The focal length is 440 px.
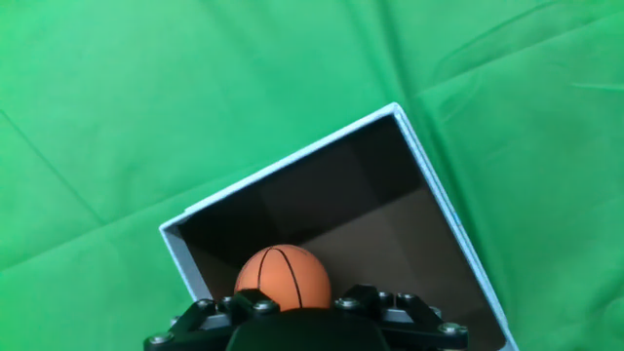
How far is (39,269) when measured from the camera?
1.089 feet

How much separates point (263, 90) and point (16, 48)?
0.611 feet

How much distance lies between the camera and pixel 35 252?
0.331m

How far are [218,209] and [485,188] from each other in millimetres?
183

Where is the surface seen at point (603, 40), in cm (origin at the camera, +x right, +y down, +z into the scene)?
(18.5, -8.4, 28.3)

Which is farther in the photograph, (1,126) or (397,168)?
(1,126)

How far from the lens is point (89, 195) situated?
32.4 cm

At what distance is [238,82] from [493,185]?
0.188 m

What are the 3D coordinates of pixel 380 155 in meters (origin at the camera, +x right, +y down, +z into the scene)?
(0.045, -0.011, 0.299)

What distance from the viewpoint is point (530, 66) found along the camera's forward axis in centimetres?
28.9

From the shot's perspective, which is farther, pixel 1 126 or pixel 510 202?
pixel 1 126

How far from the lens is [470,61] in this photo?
29.2 centimetres

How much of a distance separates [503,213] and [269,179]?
16.0 centimetres

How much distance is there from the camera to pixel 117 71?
31.6 cm

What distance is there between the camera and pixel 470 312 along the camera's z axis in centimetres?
29.9

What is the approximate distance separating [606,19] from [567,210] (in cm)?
12.5

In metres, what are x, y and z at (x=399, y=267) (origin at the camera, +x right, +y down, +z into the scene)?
(0.058, 0.066, 0.302)

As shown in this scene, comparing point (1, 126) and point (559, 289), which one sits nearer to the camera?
point (559, 289)

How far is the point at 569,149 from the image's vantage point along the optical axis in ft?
0.950

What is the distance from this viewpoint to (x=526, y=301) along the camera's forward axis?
0.972ft

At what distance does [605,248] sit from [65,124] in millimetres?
384
